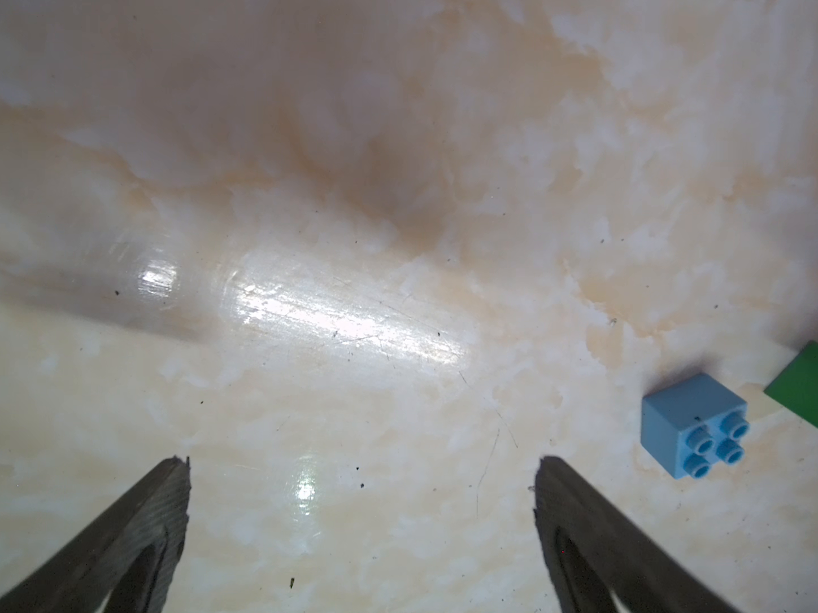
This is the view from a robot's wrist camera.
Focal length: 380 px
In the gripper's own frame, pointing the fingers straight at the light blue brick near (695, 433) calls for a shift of 0.142 m right and 0.040 m down.
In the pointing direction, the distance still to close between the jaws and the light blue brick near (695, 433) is 0.050 m.
